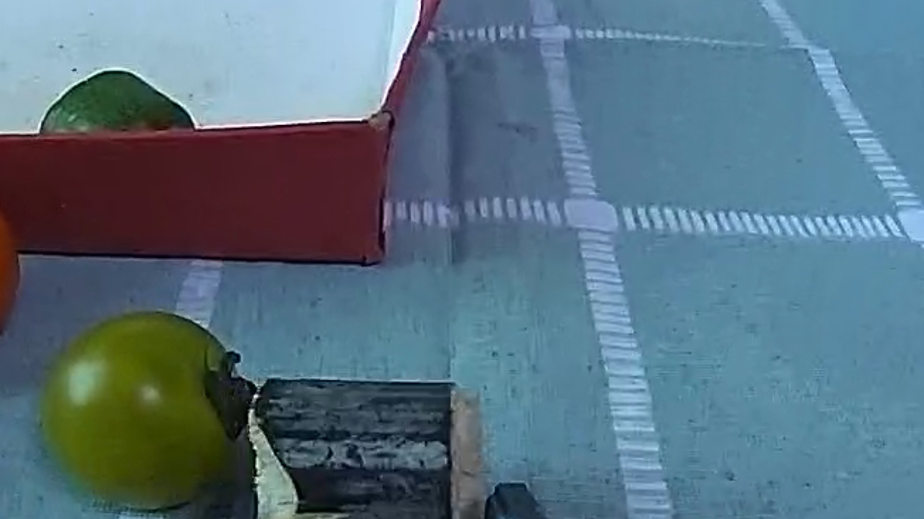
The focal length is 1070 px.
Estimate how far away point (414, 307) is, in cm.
22.5
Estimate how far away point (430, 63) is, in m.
0.32
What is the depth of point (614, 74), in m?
0.32
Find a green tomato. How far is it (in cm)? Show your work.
Position in the image: (135, 428)
Edges: (130, 314), (138, 508)
Span in the image = sqrt((138 - 130)^2 + (508 - 314)^2) = 194 px
True span: about 3.3 cm
Distance from the camera = focal length * true span / span in the image = 1070 * 3.3 / 194 = 18.2 cm
